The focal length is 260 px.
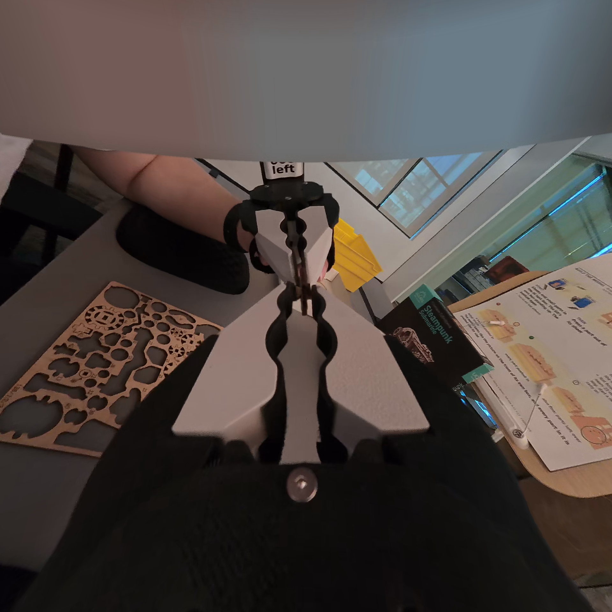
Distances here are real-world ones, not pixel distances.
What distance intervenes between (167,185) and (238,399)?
377 mm

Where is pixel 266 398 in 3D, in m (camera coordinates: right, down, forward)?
(-0.011, 0.026, 0.071)

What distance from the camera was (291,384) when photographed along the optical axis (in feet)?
1.141

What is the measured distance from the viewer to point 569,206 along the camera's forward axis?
3.453m

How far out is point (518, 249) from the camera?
12.323ft

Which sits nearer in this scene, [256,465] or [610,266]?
[256,465]

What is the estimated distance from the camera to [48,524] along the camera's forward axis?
0.152 m

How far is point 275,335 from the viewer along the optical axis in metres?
0.099

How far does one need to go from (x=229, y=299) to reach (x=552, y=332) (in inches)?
20.92

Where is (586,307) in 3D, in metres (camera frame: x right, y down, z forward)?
(0.463, 0.003, 0.424)

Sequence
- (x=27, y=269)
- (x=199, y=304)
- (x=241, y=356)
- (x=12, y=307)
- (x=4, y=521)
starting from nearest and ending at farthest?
(x=241, y=356) → (x=4, y=521) → (x=12, y=307) → (x=199, y=304) → (x=27, y=269)

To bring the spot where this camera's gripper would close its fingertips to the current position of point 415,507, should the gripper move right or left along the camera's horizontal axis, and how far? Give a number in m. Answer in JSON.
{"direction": "right", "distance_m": 0.022}

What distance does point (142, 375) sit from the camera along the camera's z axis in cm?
23.8

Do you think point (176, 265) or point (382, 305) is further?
point (382, 305)

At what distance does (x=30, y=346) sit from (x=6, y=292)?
21.4 centimetres

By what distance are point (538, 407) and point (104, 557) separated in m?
0.519

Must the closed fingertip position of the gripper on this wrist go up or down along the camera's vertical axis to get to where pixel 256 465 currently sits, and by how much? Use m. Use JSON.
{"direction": "down", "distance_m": 0.046}

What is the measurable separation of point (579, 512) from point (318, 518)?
2.927m

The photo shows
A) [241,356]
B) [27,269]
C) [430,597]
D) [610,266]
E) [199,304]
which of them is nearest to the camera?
[430,597]

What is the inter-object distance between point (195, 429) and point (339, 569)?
0.042 m

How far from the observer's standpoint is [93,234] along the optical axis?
1.004ft

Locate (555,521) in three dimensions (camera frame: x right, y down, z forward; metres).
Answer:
(1.796, 1.557, 1.852)

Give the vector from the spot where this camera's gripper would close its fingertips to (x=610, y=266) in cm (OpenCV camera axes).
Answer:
(53.3, -5.6, 29.5)

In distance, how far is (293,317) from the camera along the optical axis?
0.459 metres

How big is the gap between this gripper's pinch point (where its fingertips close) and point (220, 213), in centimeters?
25.6

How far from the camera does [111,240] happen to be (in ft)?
1.040

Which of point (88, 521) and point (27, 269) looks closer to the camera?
point (88, 521)
